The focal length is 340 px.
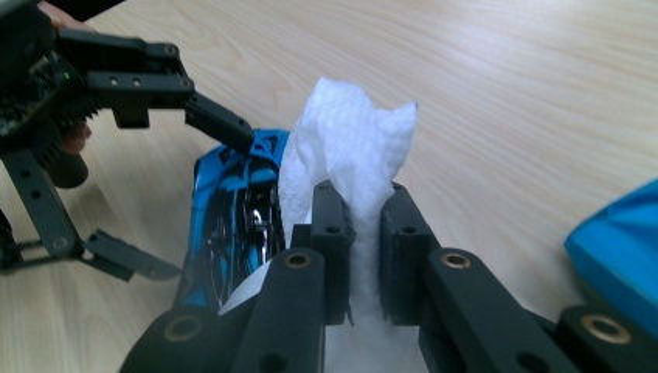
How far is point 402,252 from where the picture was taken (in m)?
0.068

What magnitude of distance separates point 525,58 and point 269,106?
18.8cm

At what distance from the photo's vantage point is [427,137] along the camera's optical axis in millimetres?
211

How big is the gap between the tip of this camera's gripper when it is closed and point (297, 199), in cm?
2.3

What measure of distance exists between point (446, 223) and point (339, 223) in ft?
0.390

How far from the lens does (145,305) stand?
0.184m

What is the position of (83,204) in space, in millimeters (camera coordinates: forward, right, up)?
(243, -178, -12)

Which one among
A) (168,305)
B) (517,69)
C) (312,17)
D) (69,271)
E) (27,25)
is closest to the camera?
(27,25)

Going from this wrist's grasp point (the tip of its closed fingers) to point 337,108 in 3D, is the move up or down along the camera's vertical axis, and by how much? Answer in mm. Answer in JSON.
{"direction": "up", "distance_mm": 30}

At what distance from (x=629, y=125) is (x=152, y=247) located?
0.284 m

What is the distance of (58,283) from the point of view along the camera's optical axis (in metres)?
0.205

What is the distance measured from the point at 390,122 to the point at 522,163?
0.451ft

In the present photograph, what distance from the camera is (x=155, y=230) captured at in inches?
8.39

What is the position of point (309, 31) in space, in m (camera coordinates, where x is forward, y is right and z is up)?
(0.315, -0.017, 0.146)

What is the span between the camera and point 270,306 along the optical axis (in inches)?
2.06

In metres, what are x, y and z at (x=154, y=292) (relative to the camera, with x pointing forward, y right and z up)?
(0.187, -0.097, -0.059)

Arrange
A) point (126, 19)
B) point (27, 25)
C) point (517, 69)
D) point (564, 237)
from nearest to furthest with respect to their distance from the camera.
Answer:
point (27, 25), point (564, 237), point (517, 69), point (126, 19)

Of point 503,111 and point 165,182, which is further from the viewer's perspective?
point 165,182

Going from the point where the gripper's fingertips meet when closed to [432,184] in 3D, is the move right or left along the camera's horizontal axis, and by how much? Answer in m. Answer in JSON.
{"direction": "right", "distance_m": 0.050}

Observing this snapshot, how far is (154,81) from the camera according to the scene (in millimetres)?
173

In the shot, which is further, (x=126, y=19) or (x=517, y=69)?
(x=126, y=19)

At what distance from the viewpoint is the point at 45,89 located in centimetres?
14.8

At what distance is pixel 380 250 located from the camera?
7.8 cm

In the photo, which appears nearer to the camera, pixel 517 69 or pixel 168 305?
pixel 168 305

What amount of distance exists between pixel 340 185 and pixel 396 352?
4.2cm

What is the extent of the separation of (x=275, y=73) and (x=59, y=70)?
16.2 centimetres

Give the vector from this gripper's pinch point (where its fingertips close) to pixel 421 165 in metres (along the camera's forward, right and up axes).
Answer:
(0.087, 0.046, 0.021)
